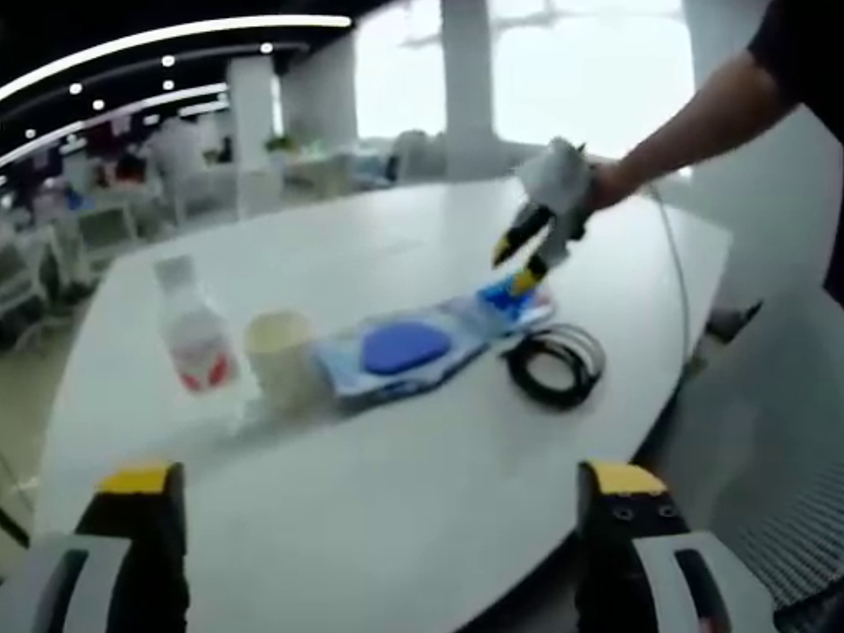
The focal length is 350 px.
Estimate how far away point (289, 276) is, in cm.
63.0
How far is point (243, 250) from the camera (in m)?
0.790
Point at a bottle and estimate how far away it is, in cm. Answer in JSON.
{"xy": [198, 341], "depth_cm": 25.6}
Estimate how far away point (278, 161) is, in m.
3.146
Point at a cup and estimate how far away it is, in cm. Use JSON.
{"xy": [286, 369], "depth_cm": 30.5}
